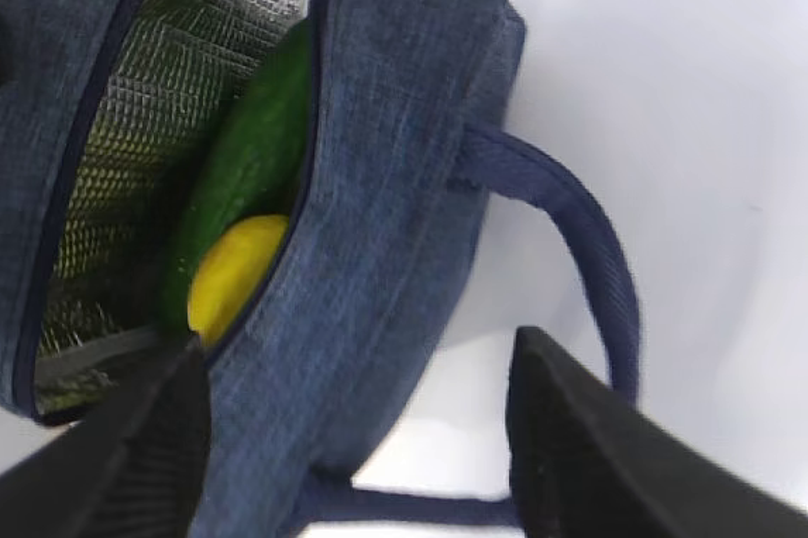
Question: How far in front of the tool tip does the bag seen at <51, 144> sit along the approach axis, ignoring sideways offset?
Answer: 12 cm

Question: Please check if the fingers are aligned to the bag seen at <51, 144> within 4.6 cm. Yes or no?
Answer: no

